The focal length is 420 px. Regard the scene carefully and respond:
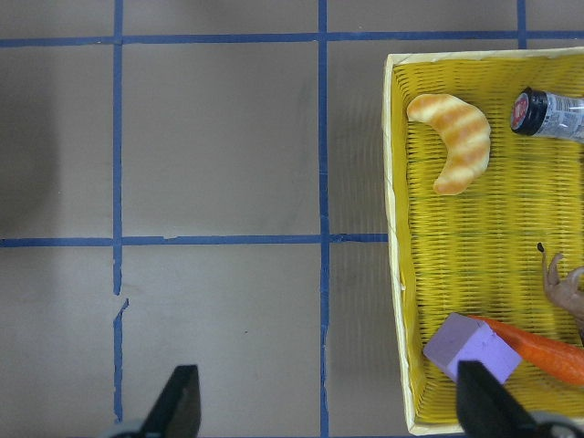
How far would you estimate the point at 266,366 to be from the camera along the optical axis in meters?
0.50

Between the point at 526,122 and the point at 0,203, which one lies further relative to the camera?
the point at 0,203

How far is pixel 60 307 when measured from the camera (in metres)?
0.50

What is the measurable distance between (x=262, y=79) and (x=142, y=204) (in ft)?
0.67

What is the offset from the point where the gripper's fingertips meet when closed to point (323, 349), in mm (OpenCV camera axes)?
(24, 94, 337)

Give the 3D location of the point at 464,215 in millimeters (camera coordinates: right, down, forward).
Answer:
(198, -5, 488)

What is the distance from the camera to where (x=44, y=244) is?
50.1 cm

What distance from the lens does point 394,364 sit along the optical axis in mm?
496

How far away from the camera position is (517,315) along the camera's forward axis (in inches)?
19.08

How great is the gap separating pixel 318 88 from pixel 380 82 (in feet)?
0.24

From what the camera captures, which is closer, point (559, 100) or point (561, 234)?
point (559, 100)

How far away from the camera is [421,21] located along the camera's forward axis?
1.623 feet

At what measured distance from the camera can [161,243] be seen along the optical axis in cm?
49.9

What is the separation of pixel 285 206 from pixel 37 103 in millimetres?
318

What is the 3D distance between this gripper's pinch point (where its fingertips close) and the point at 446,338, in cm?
33.7

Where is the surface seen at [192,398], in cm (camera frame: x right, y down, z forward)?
(-3.2, 5.7, 13.6)

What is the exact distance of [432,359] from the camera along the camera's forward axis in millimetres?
452

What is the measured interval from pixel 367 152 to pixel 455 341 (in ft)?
0.75

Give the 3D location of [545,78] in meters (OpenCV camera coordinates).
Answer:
(0.272, -0.154, 0.455)

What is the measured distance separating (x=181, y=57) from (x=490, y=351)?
468 mm

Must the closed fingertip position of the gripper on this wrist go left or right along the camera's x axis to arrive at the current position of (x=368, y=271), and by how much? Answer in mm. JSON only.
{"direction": "right", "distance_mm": 76}

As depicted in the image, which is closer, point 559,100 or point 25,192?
point 559,100

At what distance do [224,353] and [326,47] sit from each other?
378mm

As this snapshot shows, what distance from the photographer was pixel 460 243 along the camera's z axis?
0.49 metres

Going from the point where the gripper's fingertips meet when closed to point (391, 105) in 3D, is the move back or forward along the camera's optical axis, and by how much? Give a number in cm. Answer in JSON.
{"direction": "forward", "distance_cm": 27.5}
